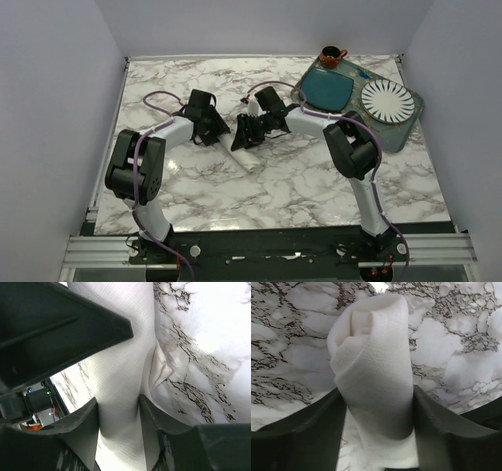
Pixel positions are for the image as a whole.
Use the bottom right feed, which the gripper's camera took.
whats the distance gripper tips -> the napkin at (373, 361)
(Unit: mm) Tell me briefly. Straight-line range from the fingertips to the napkin at (373, 361): 44 mm.
